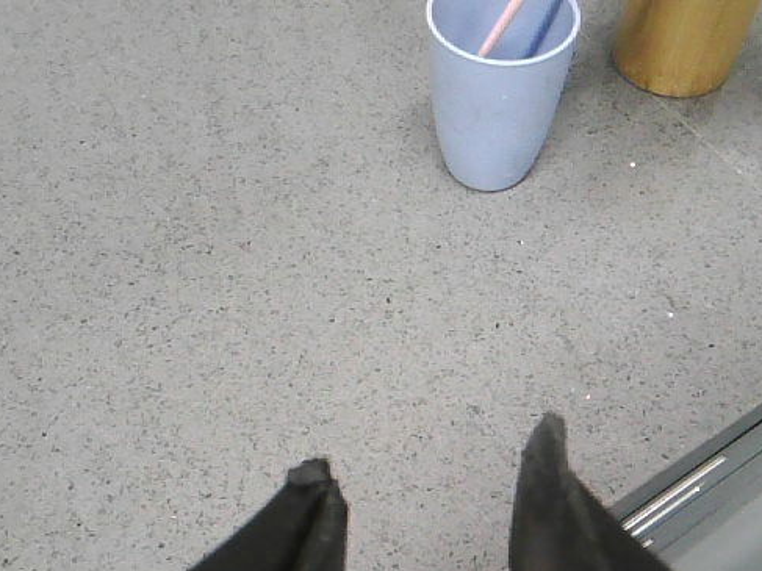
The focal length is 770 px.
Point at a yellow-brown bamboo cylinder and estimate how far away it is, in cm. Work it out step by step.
Location: (676, 46)
Edges: (614, 48), (740, 48)
Size in the image = 740 − 614 = 126 px
Physical size ≈ 7.9 cm
Depth = focal length × physical size ÷ size in the image = 770 × 7.9 ÷ 126 = 48.3 cm
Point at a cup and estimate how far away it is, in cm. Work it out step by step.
Location: (495, 102)
Edges: (432, 95), (559, 95)
Size in the image = 559 − 432 = 127 px
Physical size ≈ 6.8 cm
Depth = focal length × physical size ÷ size in the image = 770 × 6.8 ÷ 127 = 41.2 cm
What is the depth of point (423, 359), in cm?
40.7
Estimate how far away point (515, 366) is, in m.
0.406
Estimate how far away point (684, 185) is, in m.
0.474
